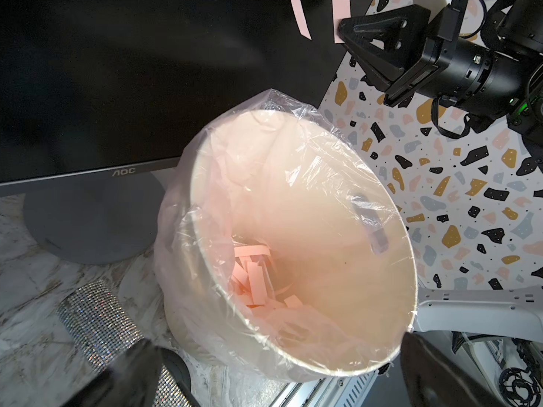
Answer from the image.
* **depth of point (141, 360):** 0.083 meters
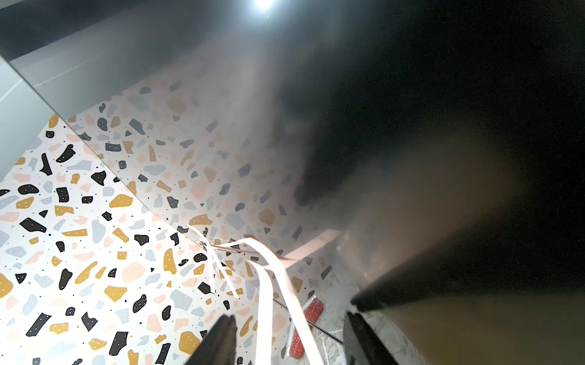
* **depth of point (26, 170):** 0.683 meters
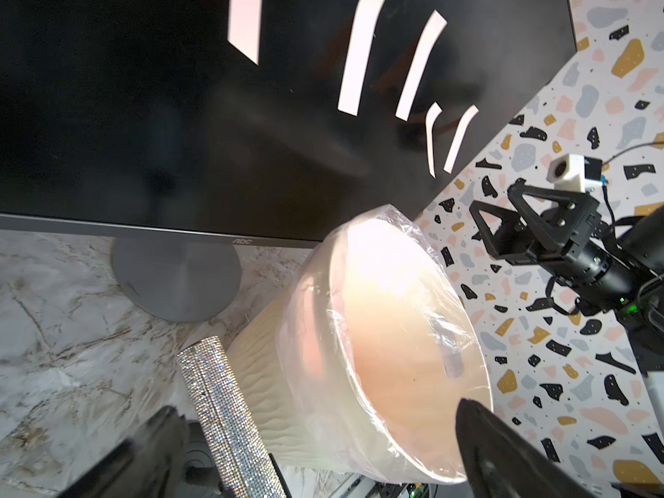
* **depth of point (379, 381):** 0.439 meters
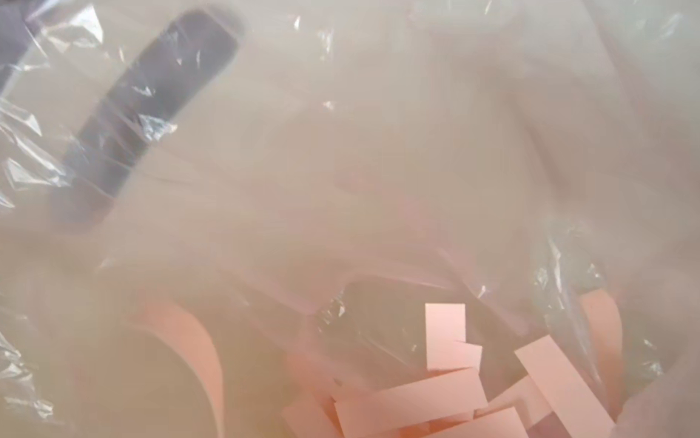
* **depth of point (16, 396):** 0.139 meters
